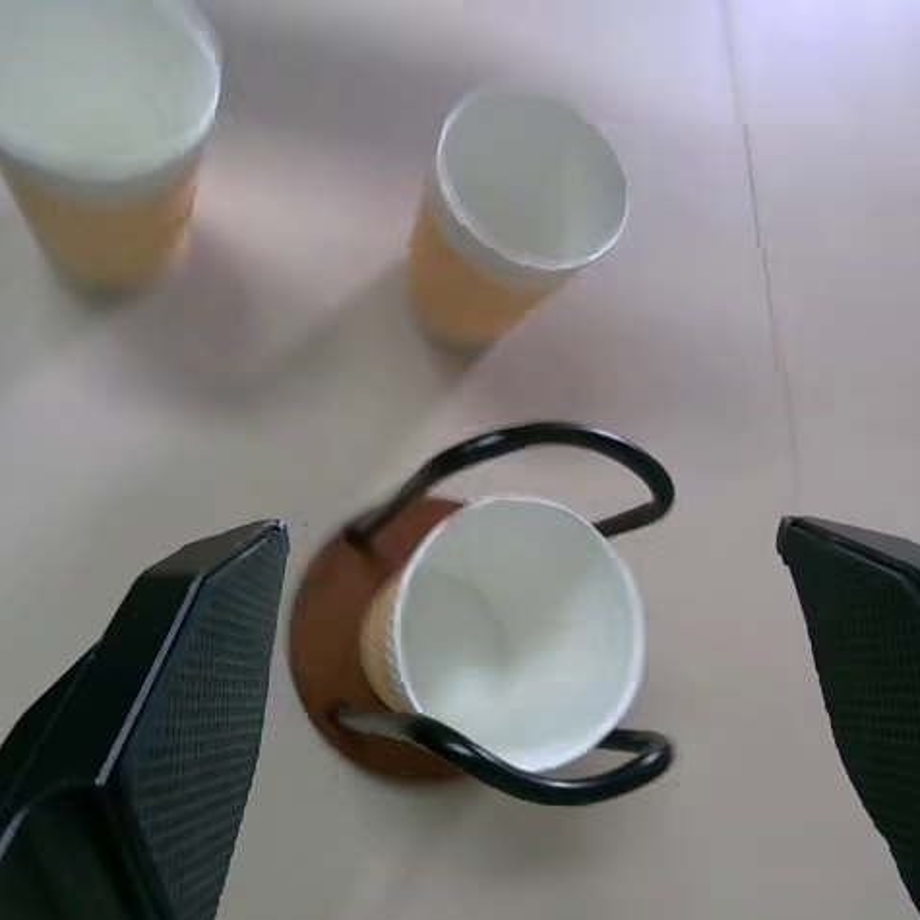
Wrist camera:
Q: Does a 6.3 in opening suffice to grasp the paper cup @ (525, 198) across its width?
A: yes
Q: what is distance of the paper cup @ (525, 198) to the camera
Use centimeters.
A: 30.6 cm
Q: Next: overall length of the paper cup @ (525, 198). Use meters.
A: 0.096 m
